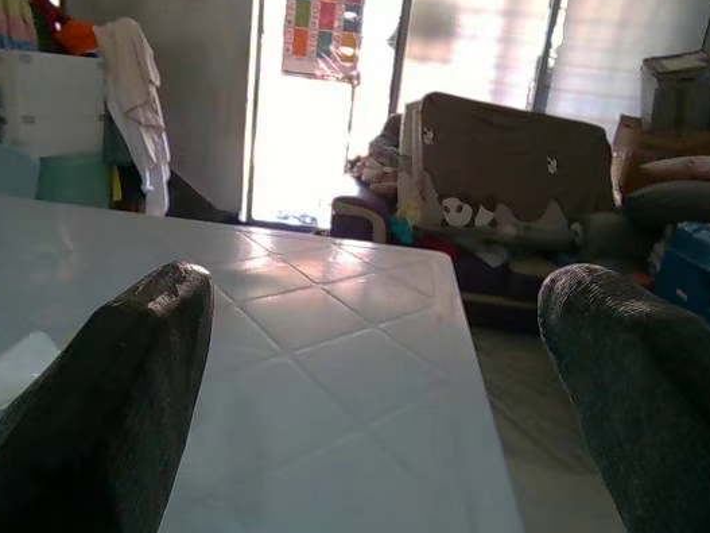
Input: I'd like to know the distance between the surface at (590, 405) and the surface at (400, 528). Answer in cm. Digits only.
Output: 23.6
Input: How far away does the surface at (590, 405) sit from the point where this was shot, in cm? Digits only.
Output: 8.8
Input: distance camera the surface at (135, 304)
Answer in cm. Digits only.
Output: 7.6
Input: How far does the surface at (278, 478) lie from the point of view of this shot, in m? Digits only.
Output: 0.317
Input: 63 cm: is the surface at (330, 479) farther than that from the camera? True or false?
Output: false
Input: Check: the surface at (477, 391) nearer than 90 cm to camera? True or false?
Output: true
